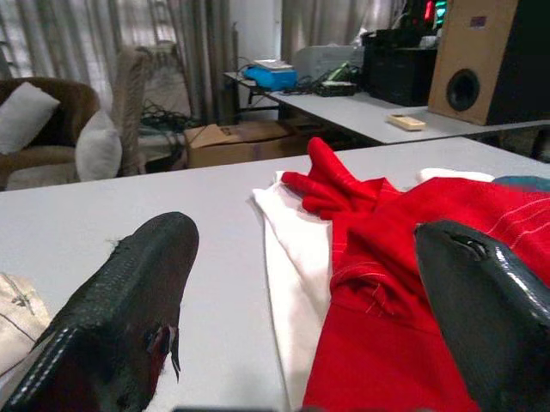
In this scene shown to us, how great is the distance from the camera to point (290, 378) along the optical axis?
0.246 m

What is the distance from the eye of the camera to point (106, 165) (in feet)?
3.676

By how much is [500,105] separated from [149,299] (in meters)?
1.034

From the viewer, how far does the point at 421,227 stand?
95 mm

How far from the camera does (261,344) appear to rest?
275mm

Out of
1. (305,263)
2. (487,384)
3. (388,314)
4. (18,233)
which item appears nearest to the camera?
(487,384)

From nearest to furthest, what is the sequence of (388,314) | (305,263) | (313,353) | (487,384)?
(487,384), (388,314), (313,353), (305,263)

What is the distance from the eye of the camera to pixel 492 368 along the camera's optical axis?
0.068m

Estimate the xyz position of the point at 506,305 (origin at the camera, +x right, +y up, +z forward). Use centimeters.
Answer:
(4.2, -1.8, 6.3)

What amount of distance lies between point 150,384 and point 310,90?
135.4 centimetres

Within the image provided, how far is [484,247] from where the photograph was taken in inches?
2.84

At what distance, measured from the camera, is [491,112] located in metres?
0.869

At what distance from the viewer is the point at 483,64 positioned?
2.814ft

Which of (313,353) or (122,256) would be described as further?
(313,353)

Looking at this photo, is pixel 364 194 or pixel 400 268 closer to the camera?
pixel 400 268

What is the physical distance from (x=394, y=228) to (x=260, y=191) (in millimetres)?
299

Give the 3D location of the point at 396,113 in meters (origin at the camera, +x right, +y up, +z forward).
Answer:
(0.356, 0.275, 1.012)

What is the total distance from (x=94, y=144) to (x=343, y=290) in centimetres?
110.7

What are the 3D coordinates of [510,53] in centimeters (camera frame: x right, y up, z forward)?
(55.5, 36.4, 81.1)

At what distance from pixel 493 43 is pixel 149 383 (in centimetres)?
103.1

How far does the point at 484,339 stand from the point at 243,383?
0.688 feet

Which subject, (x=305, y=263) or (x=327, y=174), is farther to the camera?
(x=327, y=174)

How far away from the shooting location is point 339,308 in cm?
21.6
